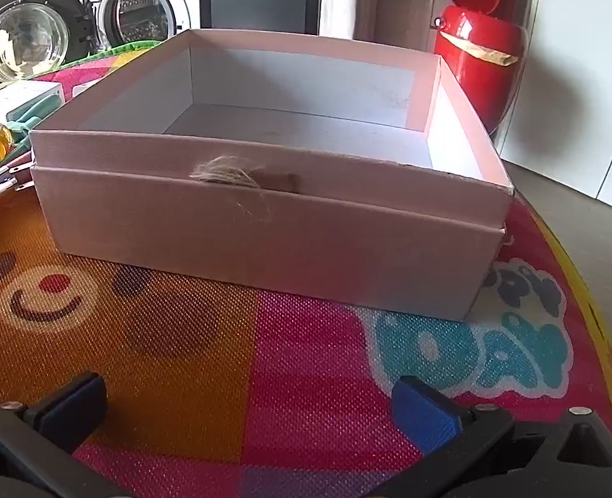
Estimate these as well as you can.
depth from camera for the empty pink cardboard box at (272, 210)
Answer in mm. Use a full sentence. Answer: The camera sees the empty pink cardboard box at (272, 210) at a depth of 161 mm.
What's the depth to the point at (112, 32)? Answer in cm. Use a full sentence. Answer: From the viewpoint of this photo, the point at (112, 32) is 136.6 cm away.
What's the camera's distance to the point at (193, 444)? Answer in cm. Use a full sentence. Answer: Along the camera's viewing axis, the point at (193, 444) is 13.2 cm out.
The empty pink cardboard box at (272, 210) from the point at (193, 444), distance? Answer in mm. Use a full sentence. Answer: The actual distance between the empty pink cardboard box at (272, 210) and the point at (193, 444) is close to 88 mm.
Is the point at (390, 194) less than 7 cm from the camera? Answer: no
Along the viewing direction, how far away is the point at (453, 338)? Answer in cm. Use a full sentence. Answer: The point at (453, 338) appears at a camera distance of 17.7 cm.
